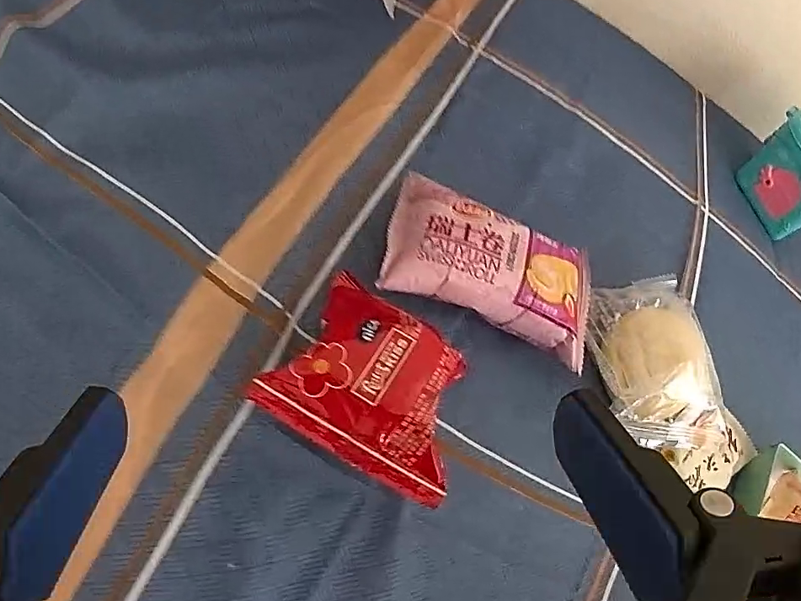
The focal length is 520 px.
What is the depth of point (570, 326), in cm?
20.4
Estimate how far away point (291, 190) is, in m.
0.238
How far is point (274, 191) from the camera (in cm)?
23.6
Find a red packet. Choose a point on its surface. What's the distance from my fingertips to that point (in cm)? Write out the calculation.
Where the fingertips would meet: pixel (335, 381), depth ≈ 13.1 cm
Red packet: pixel (365, 393), depth ≈ 16.4 cm
Ahead = object depth - fingertip depth = 16.4 - 13.1 = 3.3 cm
Right of the fingertips ≈ 1.0 cm
Down from the fingertips ≈ 1.3 cm
Straight-line distance = √(ahead² + right² + down²) = √(3.3² + 1.0² + 1.3²) = 3.7 cm
